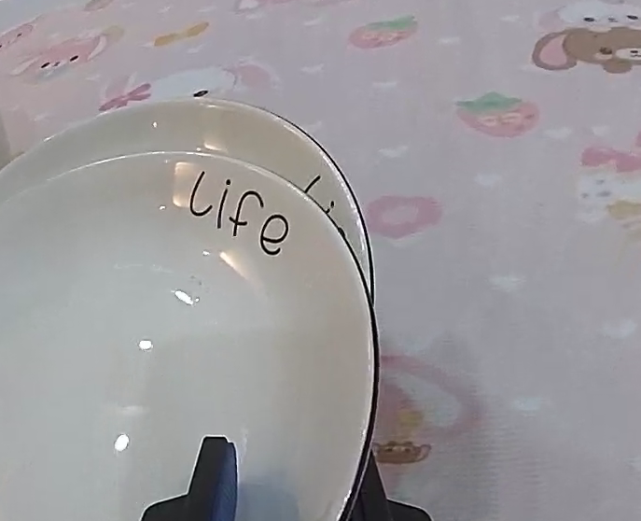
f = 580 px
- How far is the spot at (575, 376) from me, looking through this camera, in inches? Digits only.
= 6.0
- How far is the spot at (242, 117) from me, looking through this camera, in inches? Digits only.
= 7.3
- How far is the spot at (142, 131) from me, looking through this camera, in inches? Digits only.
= 7.9
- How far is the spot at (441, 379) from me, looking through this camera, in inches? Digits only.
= 6.4
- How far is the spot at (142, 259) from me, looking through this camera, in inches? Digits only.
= 7.4
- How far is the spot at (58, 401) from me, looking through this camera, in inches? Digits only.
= 6.8
